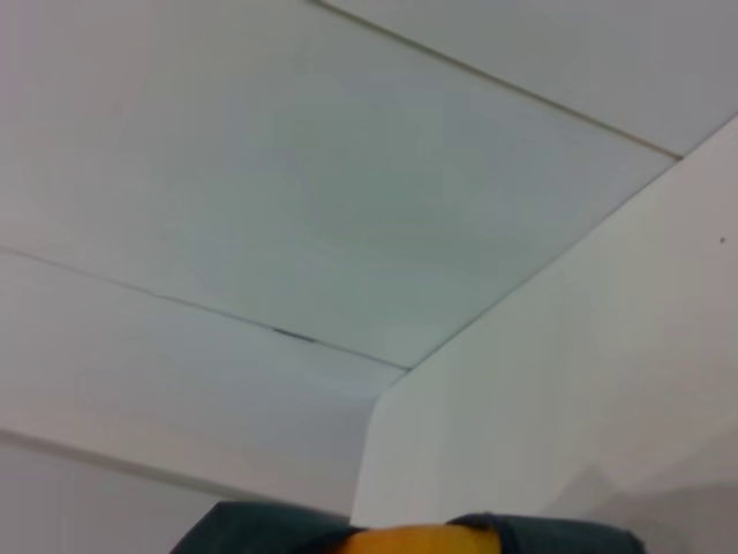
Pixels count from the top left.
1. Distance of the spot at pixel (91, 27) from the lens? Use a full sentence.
The distance from the camera to the spot at pixel (91, 27) is 14 inches.
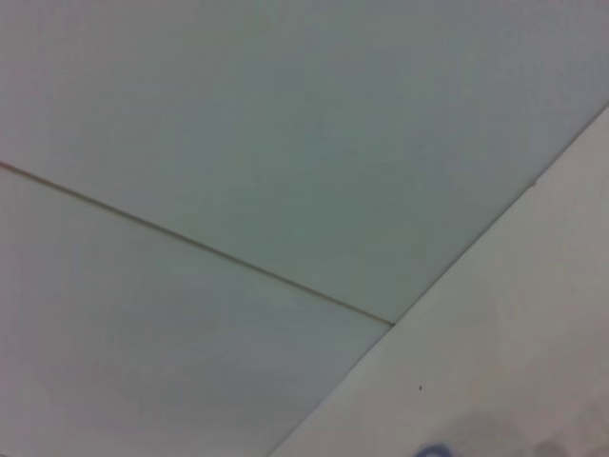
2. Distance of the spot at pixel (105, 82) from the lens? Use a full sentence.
The distance from the camera to the spot at pixel (105, 82) is 12 inches.
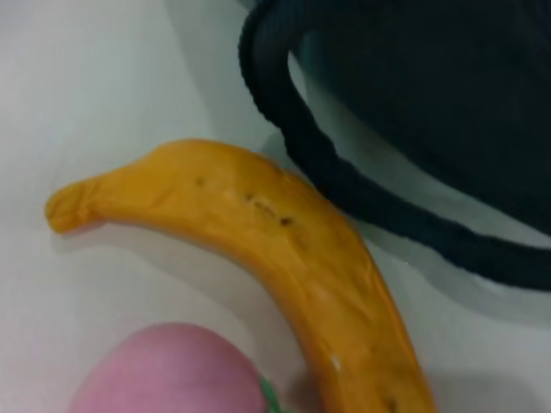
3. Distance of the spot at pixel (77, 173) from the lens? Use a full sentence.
The distance from the camera to the spot at pixel (77, 173) is 8 inches.
